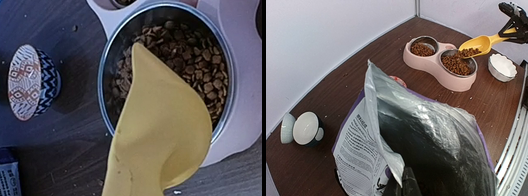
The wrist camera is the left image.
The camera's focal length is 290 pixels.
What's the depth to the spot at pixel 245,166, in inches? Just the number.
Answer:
9.9
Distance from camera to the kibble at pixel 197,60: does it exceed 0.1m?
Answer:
Yep.
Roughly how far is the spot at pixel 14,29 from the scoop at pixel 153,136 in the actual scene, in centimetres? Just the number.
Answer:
56.5
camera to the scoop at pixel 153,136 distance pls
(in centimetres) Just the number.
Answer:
12.1
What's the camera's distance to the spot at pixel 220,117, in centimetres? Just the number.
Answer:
22.8
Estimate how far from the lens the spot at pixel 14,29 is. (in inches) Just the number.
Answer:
23.3
